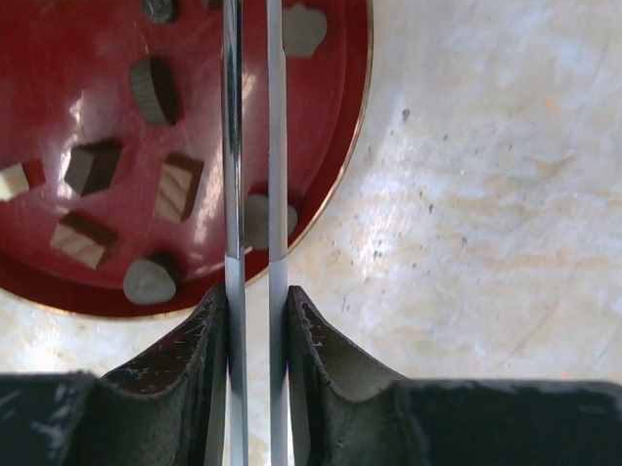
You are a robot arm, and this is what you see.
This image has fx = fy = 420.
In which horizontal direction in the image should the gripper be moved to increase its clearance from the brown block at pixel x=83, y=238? Right
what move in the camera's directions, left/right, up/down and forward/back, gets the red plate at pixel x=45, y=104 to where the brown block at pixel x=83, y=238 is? Right: 17 millimeters, down: 79 millimeters, forward: 13 millimeters
